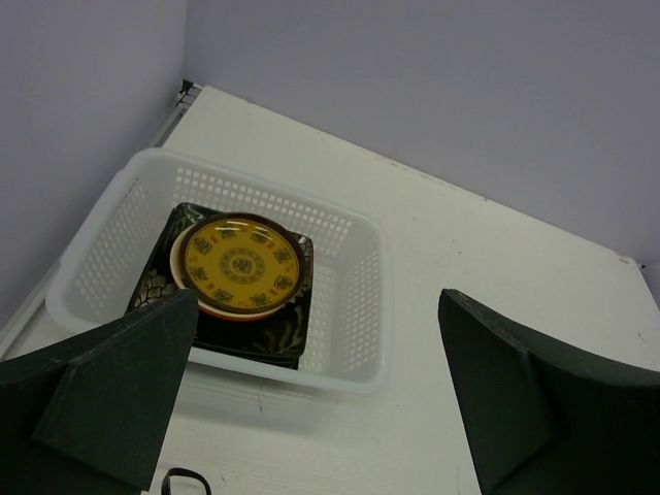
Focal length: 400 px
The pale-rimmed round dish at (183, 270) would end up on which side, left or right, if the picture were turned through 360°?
Left

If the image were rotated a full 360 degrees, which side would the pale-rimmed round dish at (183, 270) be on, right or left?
Left

